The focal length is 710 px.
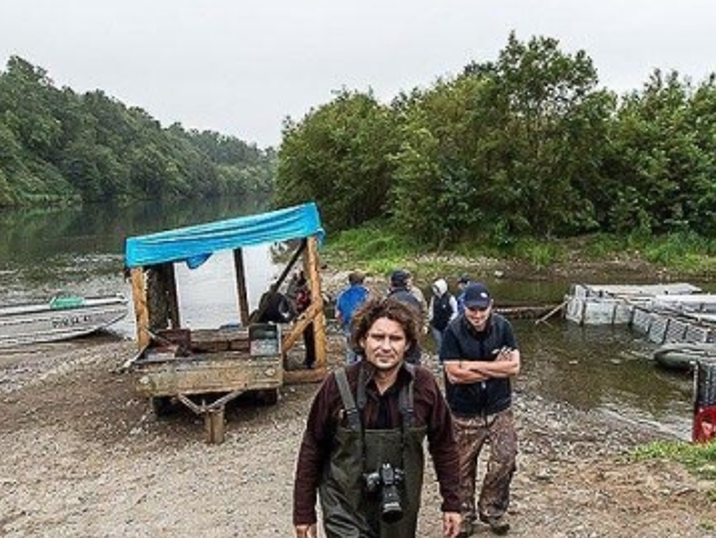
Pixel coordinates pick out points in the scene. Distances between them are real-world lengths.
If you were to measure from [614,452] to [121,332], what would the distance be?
604 inches

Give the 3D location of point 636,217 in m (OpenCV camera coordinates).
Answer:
(13.85, -2.54, 34.02)

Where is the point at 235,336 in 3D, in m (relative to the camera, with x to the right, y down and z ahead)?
(-1.99, 1.17, 12.44)

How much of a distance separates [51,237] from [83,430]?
45270mm

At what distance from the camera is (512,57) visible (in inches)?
1287

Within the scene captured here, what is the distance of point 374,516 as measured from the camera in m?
3.42

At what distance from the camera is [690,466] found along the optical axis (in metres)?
6.68

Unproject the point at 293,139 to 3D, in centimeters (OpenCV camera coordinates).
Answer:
(-370, -801, 4715)

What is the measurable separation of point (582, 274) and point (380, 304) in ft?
93.8

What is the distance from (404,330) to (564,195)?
3271 centimetres

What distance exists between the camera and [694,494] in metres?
5.99

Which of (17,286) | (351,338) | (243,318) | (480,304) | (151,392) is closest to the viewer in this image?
(351,338)

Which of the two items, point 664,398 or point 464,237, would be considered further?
point 464,237

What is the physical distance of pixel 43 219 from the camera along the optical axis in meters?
71.2

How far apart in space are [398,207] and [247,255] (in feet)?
41.3

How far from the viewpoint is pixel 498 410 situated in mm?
5434

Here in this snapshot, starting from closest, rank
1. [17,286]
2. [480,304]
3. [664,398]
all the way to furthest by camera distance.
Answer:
[480,304], [664,398], [17,286]

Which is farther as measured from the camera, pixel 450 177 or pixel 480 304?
pixel 450 177

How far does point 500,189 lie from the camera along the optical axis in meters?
33.8

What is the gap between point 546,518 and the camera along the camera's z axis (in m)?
5.82

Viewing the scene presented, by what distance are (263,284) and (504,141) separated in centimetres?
1305

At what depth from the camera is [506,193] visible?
33.7 m
